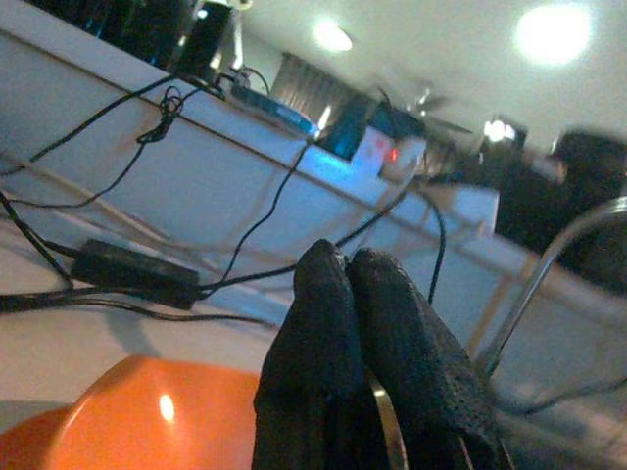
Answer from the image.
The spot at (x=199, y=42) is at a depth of forty-eight centimetres.
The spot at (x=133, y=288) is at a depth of forty-one centimetres.
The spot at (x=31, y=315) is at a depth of thirty-three centimetres.
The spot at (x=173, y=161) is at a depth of forty-six centimetres.
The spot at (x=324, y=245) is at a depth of nine centimetres.
